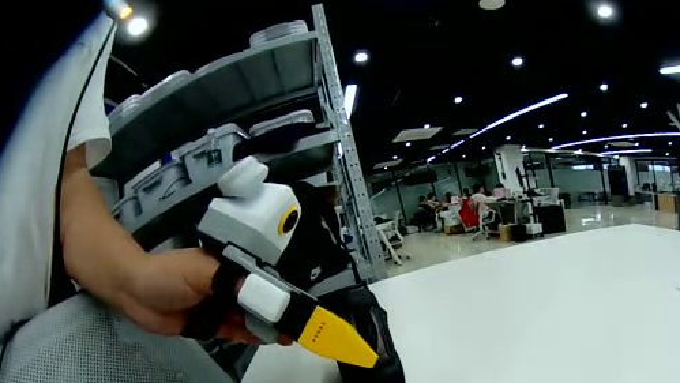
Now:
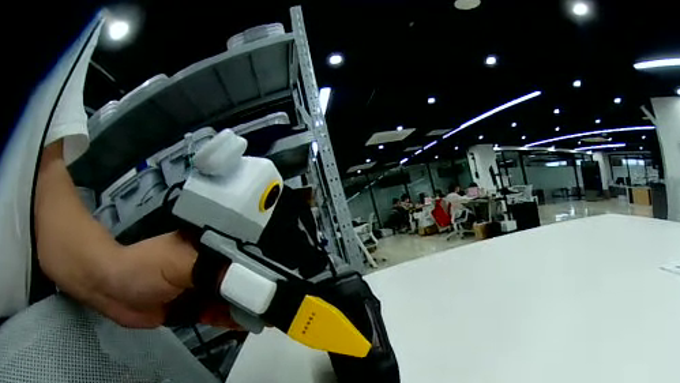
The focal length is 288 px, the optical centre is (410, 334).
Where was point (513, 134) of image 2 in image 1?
[540, 135]
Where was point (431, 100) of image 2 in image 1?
[458, 99]
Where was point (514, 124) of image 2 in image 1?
[541, 126]
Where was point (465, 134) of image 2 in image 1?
[492, 134]
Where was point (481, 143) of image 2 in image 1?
[508, 144]
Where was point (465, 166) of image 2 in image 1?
[492, 167]
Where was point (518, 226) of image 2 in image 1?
[543, 230]
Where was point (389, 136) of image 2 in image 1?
[416, 134]
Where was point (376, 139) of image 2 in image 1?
[403, 137]
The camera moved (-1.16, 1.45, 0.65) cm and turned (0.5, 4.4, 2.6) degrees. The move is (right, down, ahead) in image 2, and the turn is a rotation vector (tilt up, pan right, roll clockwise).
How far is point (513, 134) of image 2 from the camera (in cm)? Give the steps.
Same point in image 1: (540, 135)
Lens distortion: too large to triangulate
Depth ≈ 499.4 cm
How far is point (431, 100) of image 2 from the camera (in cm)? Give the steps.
Same point in image 1: (458, 99)
Lens distortion: too large to triangulate
Depth ≈ 347.9 cm
